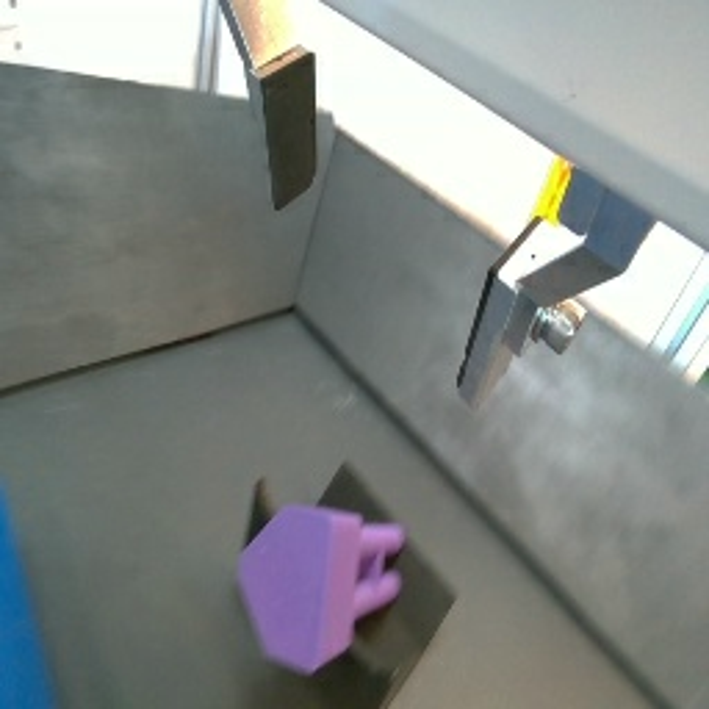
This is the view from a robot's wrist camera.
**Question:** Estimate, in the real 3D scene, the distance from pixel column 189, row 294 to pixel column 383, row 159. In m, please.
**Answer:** 0.303 meters

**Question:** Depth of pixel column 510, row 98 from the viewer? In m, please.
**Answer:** 0.070 meters

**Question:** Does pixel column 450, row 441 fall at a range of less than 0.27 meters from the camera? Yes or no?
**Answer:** no

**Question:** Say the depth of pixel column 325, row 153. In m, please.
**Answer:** 0.625 meters

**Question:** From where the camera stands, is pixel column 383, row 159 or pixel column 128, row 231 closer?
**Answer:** pixel column 128, row 231

